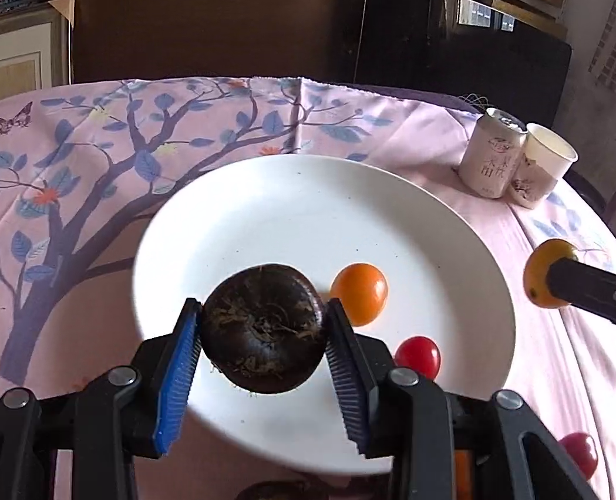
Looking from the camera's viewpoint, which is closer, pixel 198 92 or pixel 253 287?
pixel 253 287

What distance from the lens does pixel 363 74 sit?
3.272ft

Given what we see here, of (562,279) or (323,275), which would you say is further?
(323,275)

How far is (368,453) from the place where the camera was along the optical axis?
0.070 m

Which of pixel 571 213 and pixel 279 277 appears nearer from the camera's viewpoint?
pixel 279 277

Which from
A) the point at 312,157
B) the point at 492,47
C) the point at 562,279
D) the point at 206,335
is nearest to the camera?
the point at 206,335

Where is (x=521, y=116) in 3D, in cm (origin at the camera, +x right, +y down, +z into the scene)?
(86.6, -49.7, 118.1)

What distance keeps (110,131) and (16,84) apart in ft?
2.640

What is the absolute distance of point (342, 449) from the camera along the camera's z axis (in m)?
0.157

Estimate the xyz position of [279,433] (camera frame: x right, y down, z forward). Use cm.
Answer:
(-1.2, 9.0, 16.0)

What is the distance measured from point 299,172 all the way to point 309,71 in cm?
85.3

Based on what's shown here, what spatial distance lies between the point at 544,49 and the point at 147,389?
5.037ft

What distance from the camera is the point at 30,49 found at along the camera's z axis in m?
0.679

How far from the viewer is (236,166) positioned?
0.915 feet

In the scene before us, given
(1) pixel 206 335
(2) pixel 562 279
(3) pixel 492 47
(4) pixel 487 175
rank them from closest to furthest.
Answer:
(1) pixel 206 335
(2) pixel 562 279
(4) pixel 487 175
(3) pixel 492 47

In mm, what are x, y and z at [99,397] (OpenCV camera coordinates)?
(-43, 33, 64)

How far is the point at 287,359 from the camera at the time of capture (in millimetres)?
105

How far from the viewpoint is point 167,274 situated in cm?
21.1

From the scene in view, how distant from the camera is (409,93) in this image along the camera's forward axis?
574mm

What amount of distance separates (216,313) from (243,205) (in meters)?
0.178

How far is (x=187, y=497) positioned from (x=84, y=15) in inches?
44.60

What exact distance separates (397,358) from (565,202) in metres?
0.376

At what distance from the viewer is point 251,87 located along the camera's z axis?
45.8 centimetres
